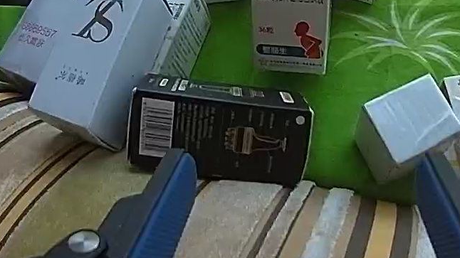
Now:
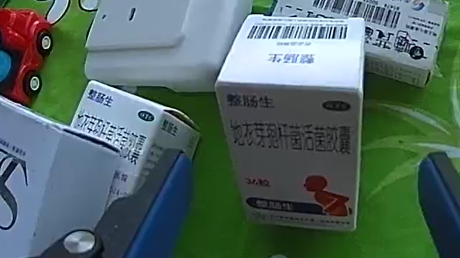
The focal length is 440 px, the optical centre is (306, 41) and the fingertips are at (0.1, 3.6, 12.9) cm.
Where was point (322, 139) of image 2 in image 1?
out of view
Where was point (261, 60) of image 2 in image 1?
out of view
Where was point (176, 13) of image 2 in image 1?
out of view
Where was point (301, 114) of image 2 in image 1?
out of view
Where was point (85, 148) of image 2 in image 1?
[157, 1]
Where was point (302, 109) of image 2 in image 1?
out of view
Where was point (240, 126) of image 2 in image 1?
out of view
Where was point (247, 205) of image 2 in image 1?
[256, 52]
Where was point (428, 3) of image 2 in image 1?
out of view
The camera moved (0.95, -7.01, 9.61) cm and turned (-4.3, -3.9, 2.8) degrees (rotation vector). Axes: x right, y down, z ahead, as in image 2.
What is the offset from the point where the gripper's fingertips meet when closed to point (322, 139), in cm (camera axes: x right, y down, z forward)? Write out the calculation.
Match in image 1: out of view, so can't triangulate
Estimated depth: about 12.4 cm
Right of the camera = (x - centre x) * depth / focal length = (322 - 306) * 12.4 / 440 = 0.5 cm
Down from the camera = (y - centre y) * depth / focal length = (139 - 41) * 12.4 / 440 = 2.8 cm
Offset = (right, down, depth) - fingertips = (0.5, 2.8, 12.4) - (0.1, 3.6, 12.9) = (0.4, -0.8, -0.5) cm
Between the fingers? yes
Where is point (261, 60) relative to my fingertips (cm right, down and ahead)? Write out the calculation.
Match in image 1: out of view, so can't triangulate
Estimated depth: about 12.5 cm
Right of the camera = (x - centre x) * depth / focal length = (261 - 306) * 12.5 / 440 = -1.3 cm
Down from the camera = (y - centre y) * depth / focal length = (60 - 41) * 12.5 / 440 = 0.5 cm
Offset = (right, down, depth) - fingertips = (-1.3, 0.5, 12.5) - (0.1, 3.6, 12.9) = (-1.4, -3.1, -0.4) cm
Between the fingers? no
